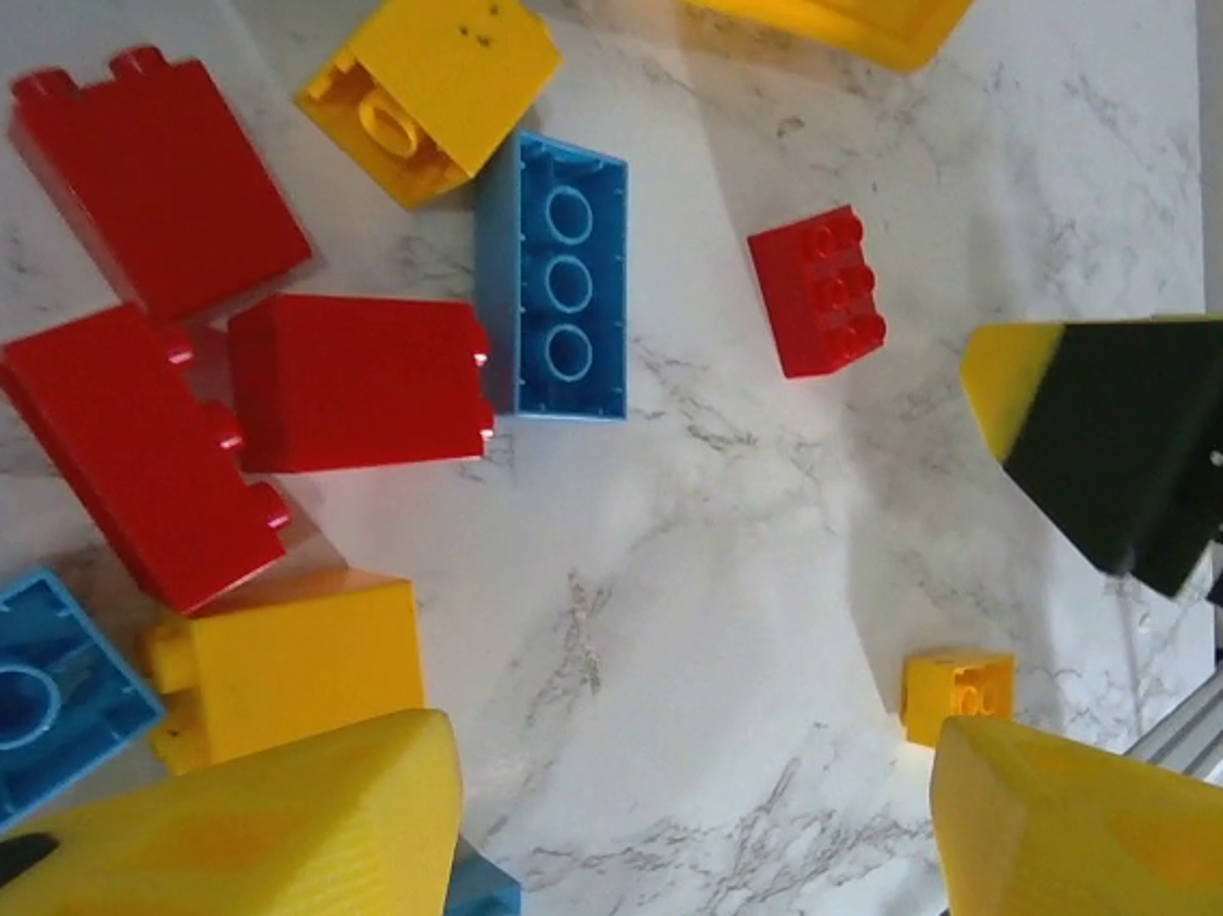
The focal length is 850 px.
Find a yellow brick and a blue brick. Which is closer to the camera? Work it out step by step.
Yellow brick: pixel (424, 91), depth ~ 16.3 cm
Blue brick: pixel (554, 199), depth ~ 19.9 cm
Comparison: 16.3 < 19.9
Closer: yellow brick
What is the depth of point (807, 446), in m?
0.289
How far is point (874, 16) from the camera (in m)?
0.253
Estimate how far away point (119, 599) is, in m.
0.157
